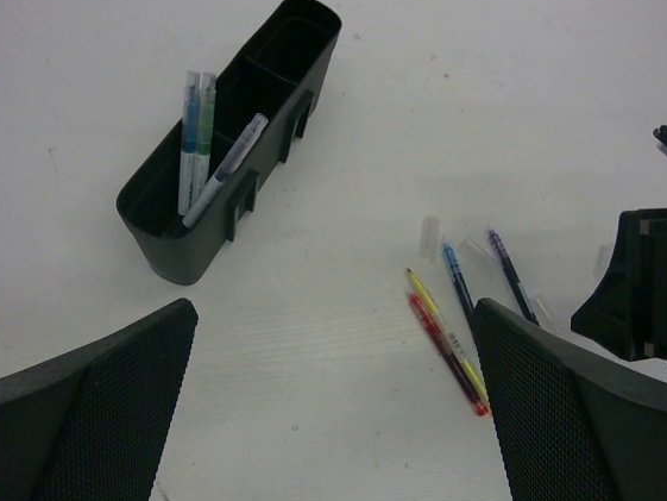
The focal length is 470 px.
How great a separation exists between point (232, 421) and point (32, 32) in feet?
1.266

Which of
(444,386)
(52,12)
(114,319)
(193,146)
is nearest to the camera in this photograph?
(193,146)

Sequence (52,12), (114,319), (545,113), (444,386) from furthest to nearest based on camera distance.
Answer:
(545,113)
(52,12)
(444,386)
(114,319)

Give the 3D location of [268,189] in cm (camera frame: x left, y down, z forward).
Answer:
(5.8, -5.4, 41.8)

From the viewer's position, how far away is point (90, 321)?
0.347 m

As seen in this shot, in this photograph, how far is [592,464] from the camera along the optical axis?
3.11 inches

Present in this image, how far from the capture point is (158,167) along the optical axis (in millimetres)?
312

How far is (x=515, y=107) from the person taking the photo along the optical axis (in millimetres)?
522

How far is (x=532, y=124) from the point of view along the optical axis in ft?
1.699

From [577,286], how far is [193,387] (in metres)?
0.367

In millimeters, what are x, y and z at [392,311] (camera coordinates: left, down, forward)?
(-52, 52, 400)

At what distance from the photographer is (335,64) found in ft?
1.602

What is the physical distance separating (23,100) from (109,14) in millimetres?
121

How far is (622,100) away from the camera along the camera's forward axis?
56.9 cm

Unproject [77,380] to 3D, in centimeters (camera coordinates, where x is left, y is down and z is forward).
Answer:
(4.9, 2.5, 9.1)

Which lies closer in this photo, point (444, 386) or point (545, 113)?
point (444, 386)

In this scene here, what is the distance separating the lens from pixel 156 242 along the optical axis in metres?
0.283

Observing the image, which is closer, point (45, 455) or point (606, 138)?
point (45, 455)

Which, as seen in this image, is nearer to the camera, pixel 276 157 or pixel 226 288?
pixel 226 288

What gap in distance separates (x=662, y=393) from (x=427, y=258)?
1.165ft

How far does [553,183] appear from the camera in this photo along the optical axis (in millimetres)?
491

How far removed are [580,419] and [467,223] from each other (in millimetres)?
380

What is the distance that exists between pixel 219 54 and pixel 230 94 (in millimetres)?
136
